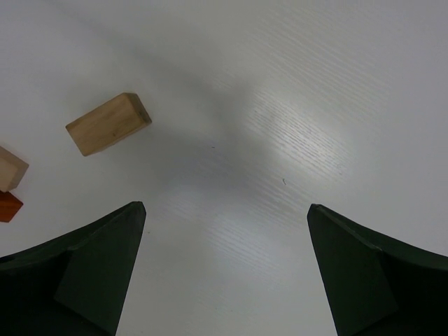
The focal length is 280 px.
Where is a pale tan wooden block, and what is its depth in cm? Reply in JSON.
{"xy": [120, 117], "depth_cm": 22.2}
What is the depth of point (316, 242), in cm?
13.8
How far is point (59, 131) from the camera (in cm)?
25.5
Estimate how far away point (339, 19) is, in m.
0.23
